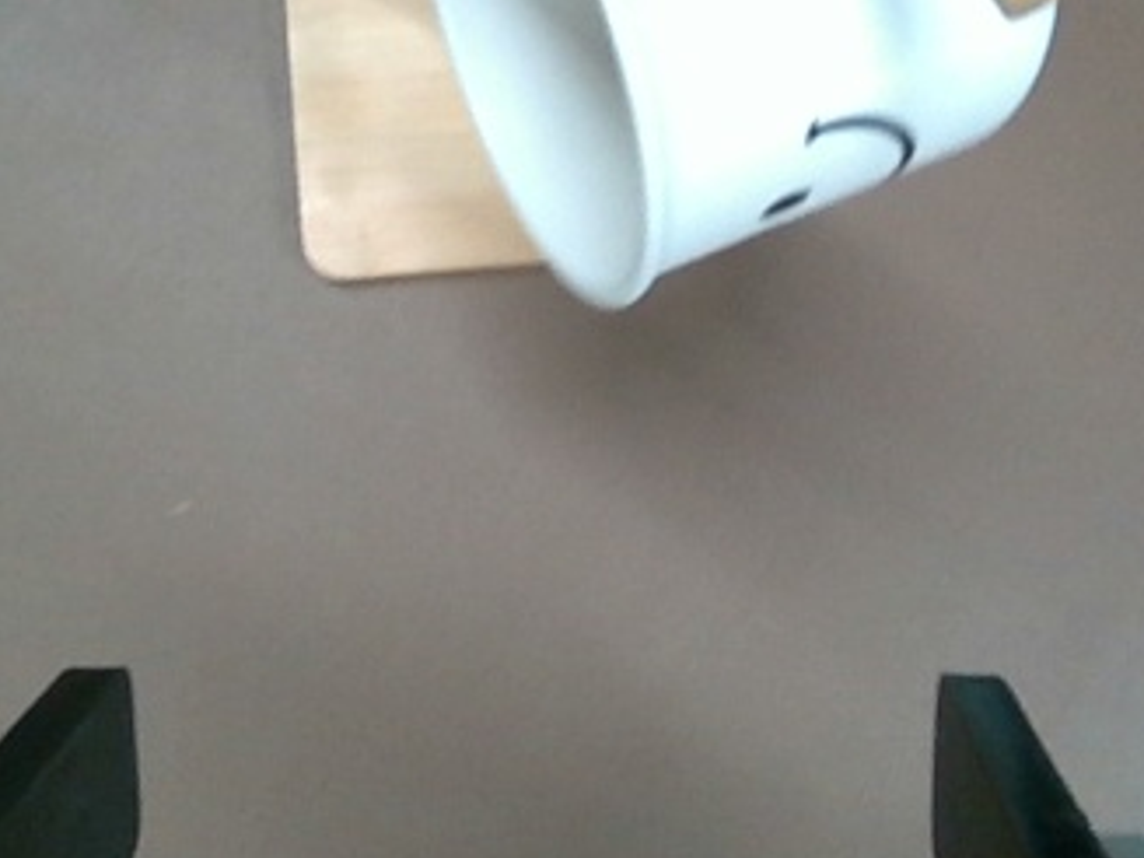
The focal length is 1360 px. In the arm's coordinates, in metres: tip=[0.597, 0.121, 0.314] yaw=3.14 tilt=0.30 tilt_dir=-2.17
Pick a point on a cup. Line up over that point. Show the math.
Cup: at (715, 19)
Spot straight below the gripper: (441, 558)
Offset right in the image: about 0.031 m
Offset up in the image: about 0.101 m
Image right, in the arm's axes = (cos(yaw), sin(yaw)) = (cos(3.14), sin(3.14)) = (-1.000, 0.002)
Image up, in the arm's axes = (-sin(yaw), cos(yaw)) = (-0.002, -1.000)
Move = offset right * image right + offset up * image up = 0.031 * (-1.000, 0.002) + 0.101 * (-0.002, -1.000) = (-0.031, -0.101) m
New position = tip + move = (0.597, 0.121) + (-0.031, -0.101) = (0.566, 0.020) m
Distance to move = sqrt((-0.031)^2 + (-0.101)^2) = 0.106 m
Lined up before moving (within 0.02 m)? 0.106 >= 0.02, so no
